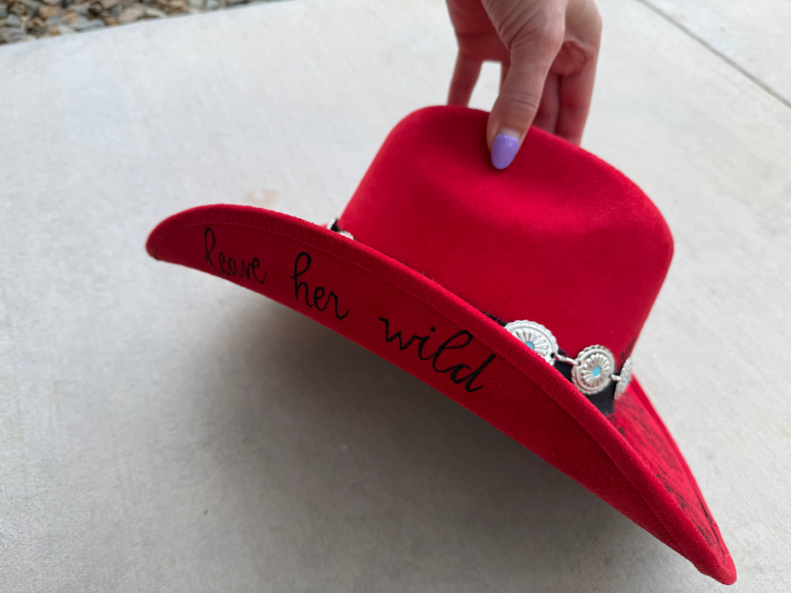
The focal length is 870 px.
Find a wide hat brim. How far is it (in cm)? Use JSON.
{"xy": [458, 362], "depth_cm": 44.4}
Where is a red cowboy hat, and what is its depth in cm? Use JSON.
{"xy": [490, 300], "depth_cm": 48.6}
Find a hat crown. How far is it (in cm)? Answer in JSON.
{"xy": [517, 227], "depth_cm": 49.0}
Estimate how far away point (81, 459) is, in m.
0.590
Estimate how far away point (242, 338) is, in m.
0.661
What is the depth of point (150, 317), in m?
0.676
